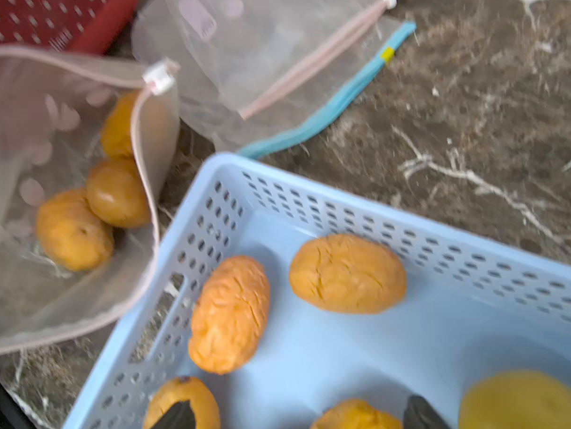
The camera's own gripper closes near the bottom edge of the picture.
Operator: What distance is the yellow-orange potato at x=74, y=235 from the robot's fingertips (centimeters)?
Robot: Measured from the fingertips, the yellow-orange potato at x=74, y=235 is 28.2 cm away.
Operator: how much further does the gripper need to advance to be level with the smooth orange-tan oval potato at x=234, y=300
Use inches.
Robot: Along the tool axis, the smooth orange-tan oval potato at x=234, y=300 sits beyond the tool tip by 5.2 in.
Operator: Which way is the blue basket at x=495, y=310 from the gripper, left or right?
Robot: Horizontally, the blue basket at x=495, y=310 is offset from the gripper to the right.
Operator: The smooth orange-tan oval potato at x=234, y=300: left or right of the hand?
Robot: To bring the tool in line with the smooth orange-tan oval potato at x=234, y=300, nudge it left.
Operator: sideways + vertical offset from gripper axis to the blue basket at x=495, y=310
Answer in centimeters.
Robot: The sideways and vertical offset from the gripper's axis to the blue basket at x=495, y=310 is 15.5 cm to the right and 7.4 cm down.
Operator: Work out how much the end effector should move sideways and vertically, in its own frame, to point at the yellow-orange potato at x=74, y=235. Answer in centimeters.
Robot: Aligning the claw with the yellow-orange potato at x=74, y=235 in the gripper's frame takes 20.4 cm to the left and 4.0 cm down.
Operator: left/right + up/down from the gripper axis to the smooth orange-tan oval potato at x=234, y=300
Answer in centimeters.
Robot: The alignment correction needed for the smooth orange-tan oval potato at x=234, y=300 in the tool frame is 4.9 cm to the left and 6.1 cm down.
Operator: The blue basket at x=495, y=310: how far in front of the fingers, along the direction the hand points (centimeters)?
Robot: The along-axis distance from the fingertips to the blue basket at x=495, y=310 works out to 13.8 cm.
